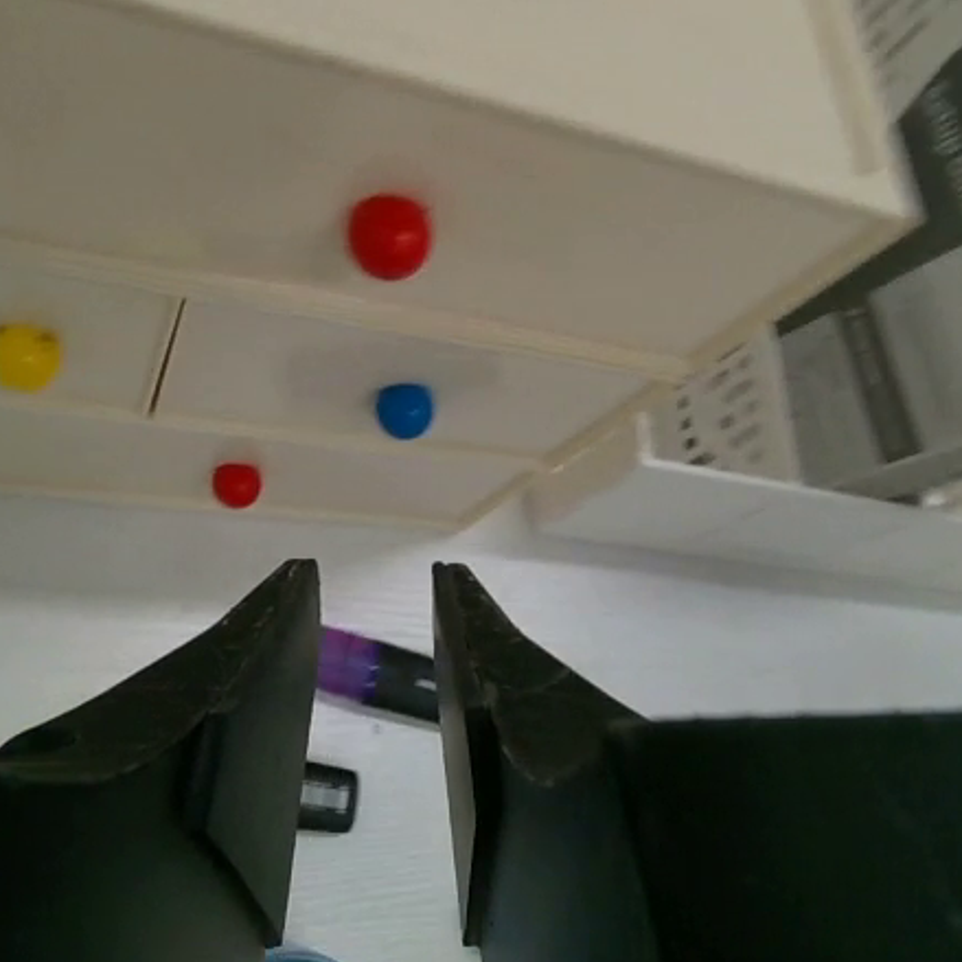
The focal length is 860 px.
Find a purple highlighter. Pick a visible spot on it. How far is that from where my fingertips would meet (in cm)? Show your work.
Where the fingertips would meet: pixel (369, 579), depth ≈ 14.9 cm
Purple highlighter: pixel (369, 671), depth ≈ 34.5 cm
Ahead = object depth - fingertip depth = 34.5 - 14.9 = 19.6 cm
Right of the fingertips ≈ -0.8 cm
Down from the fingertips ≈ 5.9 cm
Total distance = sqrt(ahead^2 + right^2 + down^2) = sqrt(19.6^2 + (-0.8)^2 + 5.9^2) = 20.5 cm
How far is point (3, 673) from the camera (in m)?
0.309
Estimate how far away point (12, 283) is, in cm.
20.5
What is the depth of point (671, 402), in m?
0.459
